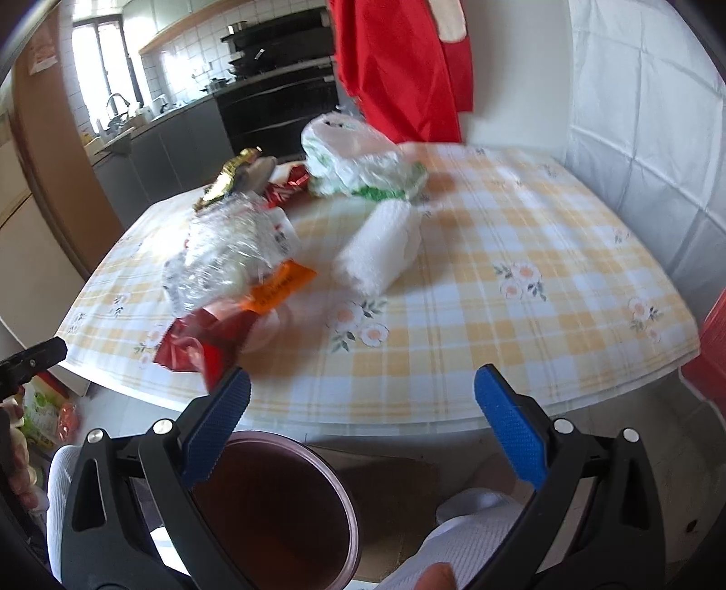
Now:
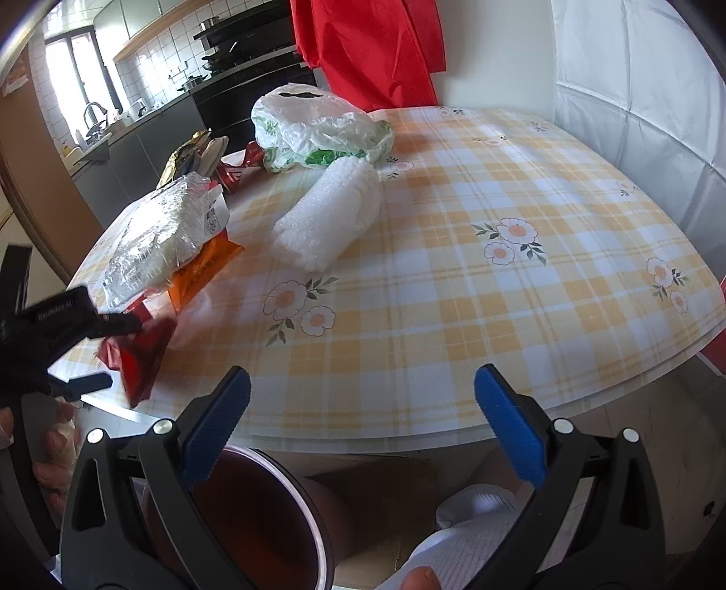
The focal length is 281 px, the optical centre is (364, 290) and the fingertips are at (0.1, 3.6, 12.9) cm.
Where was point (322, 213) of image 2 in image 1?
[381, 249]
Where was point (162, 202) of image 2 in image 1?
[227, 218]
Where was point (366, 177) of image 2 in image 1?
[411, 220]
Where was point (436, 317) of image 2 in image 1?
[464, 337]
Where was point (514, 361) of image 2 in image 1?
[518, 372]
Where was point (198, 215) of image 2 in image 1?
[267, 237]
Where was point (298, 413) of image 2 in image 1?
[362, 405]
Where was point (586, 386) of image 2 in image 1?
[569, 392]
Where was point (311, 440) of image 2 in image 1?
[372, 425]
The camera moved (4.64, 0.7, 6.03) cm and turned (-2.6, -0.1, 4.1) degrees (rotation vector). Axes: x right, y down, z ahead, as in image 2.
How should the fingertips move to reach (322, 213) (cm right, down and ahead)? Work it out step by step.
In image 1: (381, 249)
Lens distortion: small
With the camera's turn undone = (381, 249) rotated by (2.6, 0.1, -4.1) degrees = (378, 235)
Parallax in x = 378 − 322 = 56 px
Pixels from centre = 378 − 364 = 14 px
Depth = (focal length × move right − pixels from centre × move ahead) / parallax = (281 × 4.64 − 14 × 6.03) / 56 = (1303.84 − 84.42) / 56 = 1219.42 / 56 = 21.8 cm
Right of the camera ≈ -3.4 cm
Down from the camera ≈ -6.3 cm
Offset = (right, down, depth) − fingertips = (-3.4, -6.3, 21.8) − (0.1, 3.6, 12.9) = (-3.5, -9.9, 8.9) cm
Would the fingertips close on that exact spot? no
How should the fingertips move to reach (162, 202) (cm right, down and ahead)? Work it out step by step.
In image 1: (227, 218)
Lens distortion: too large to triangulate
Depth ≈ 21.6 cm
Right of the camera ≈ -20.2 cm
Down from the camera ≈ -8.8 cm
Offset = (right, down, depth) − fingertips = (-20.2, -8.8, 21.6) − (0.1, 3.6, 12.9) = (-20.3, -12.4, 8.7) cm
Would the fingertips close on that exact spot? no
